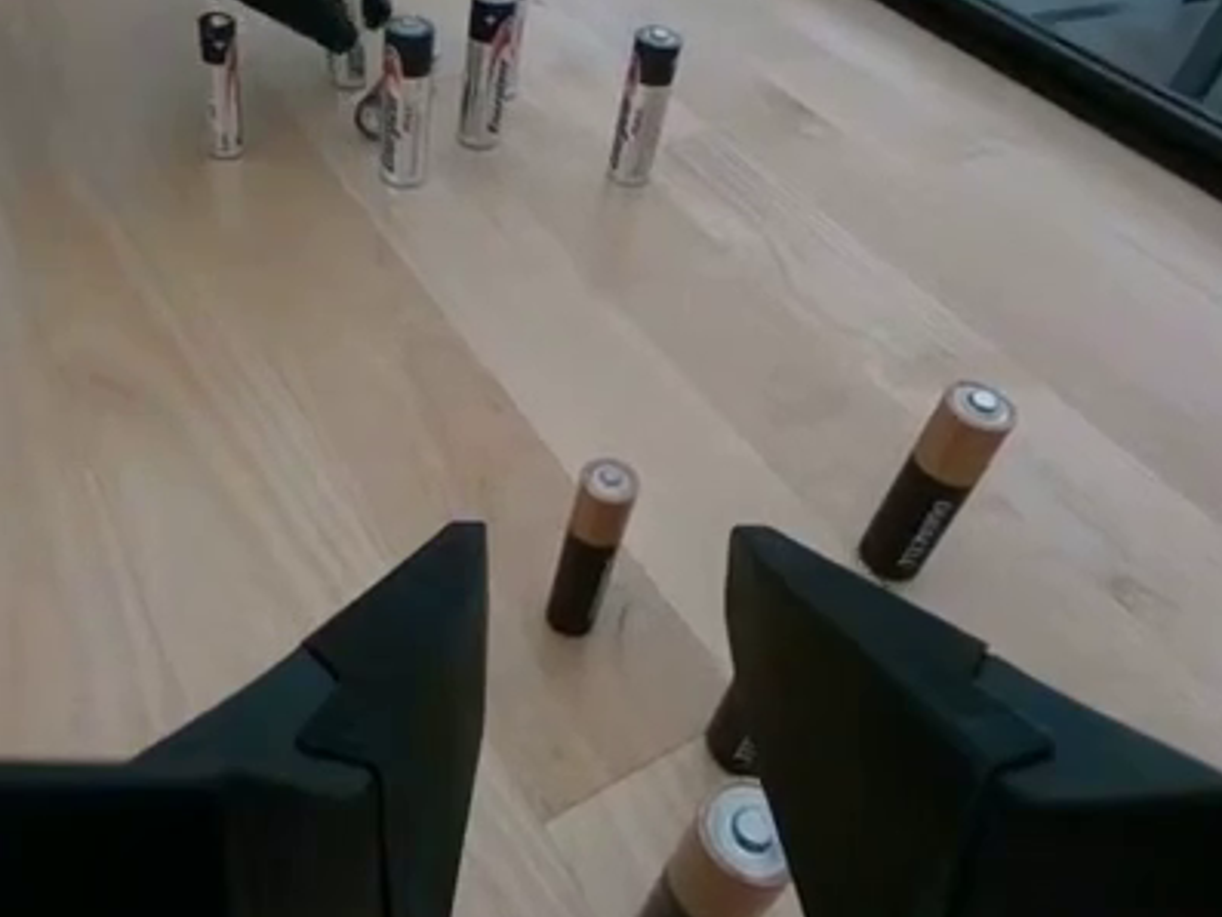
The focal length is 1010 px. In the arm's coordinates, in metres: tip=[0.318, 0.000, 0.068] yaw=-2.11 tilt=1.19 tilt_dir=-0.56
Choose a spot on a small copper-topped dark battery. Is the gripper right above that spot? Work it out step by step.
Small copper-topped dark battery: pixel (607, 484)
Where the gripper would land: (558, 858)
Offset right in the picture ≈ 0.006 m
Offset up in the picture ≈ 0.044 m
Picture right, in the arm's axes = (cos(yaw), sin(yaw)) = (cos(-2.11), sin(-2.11)) = (-0.513, -0.858)
Picture up, in the arm's axes = (-sin(yaw), cos(yaw)) = (0.858, -0.513)
Move = offset right × picture right + offset up × picture up = 0.006 × (-0.513, -0.858) + 0.044 × (0.858, -0.513) = (0.035, -0.028) m
Target = tip + move = (0.318, 0.000) + (0.035, -0.028) = (0.353, -0.028) m
Distance to move = √(0.035² + (-0.028)²) = 0.045 m
Lined up (within 0.02 m)? 0.045 ≥ 0.02, so no
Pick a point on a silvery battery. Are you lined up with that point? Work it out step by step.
Silvery battery: pixel (654, 53)
Where the gripper would land: (558, 858)
Offset right in the picture ≈ 0.028 m
Offset up in the picture ≈ 0.209 m
Picture right, in the arm's axes = (cos(yaw), sin(yaw)) = (cos(-2.11), sin(-2.11)) = (-0.513, -0.858)
Picture up, in the arm's axes = (-sin(yaw), cos(yaw)) = (0.858, -0.513)
Move = offset right × picture right + offset up × picture up = 0.028 × (-0.513, -0.858) + 0.209 × (0.858, -0.513) = (0.165, -0.131) m
Target = tip + move = (0.318, 0.000) + (0.165, -0.131) = (0.483, -0.131) m
Distance to move = √(0.165² + (-0.131)²) = 0.211 m
Lined up (within 0.02 m)? 0.211 ≥ 0.02, so no
